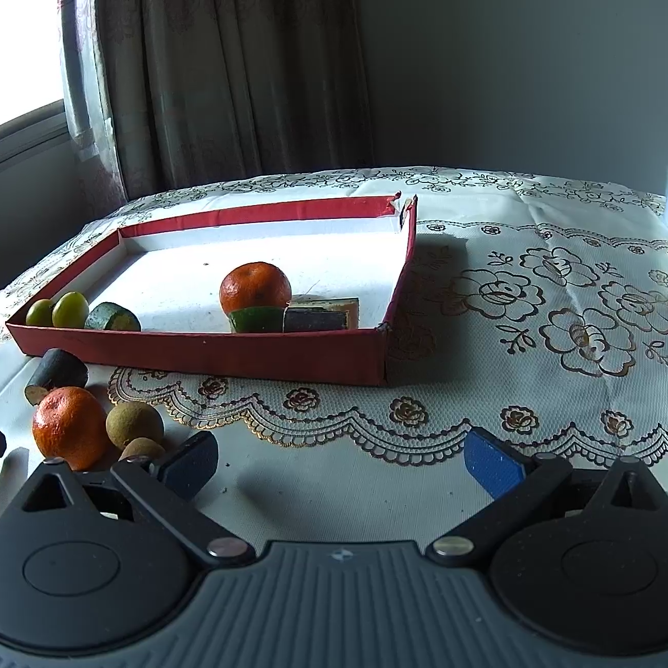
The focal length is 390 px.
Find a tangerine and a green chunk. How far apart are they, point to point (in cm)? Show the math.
Tangerine: at (255, 283), depth ≈ 22.5 cm
Green chunk: at (109, 316), depth ≈ 21.7 cm
Difference in the image plane ≈ 10.0 cm
Depth difference = 22.5 - 21.7 = 0.8 cm
Distance = √(difference in the image plane² + depth difference²) = √(10.0² + 0.8²) = 10.0 cm
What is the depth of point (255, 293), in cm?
22.3
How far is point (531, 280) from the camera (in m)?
0.255
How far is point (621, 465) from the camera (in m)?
0.073
